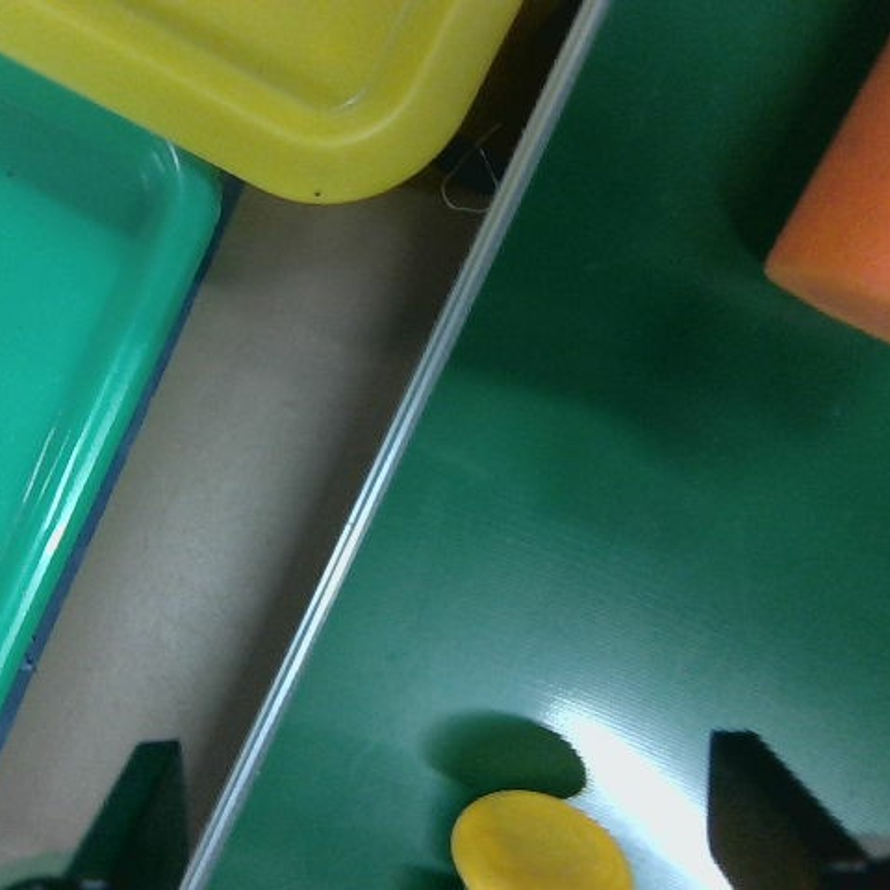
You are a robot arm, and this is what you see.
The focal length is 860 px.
Input: Where is the orange cylinder left-right relative to the gripper fingers, and how far? Report lengths in millimetres.
Output: right 70
Input: Side of the yellow button with respect to the end effector: left or right?
Output: right
Input: what's the in-plane offset to the yellow tray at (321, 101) from the tool tip's line
Report lengths in millimetres.
Output: left 26 and up 138
Input: What forward advance puts the fingertips level with the yellow button? Report lengths in millimetres. Leave out the unit.
Output: 30
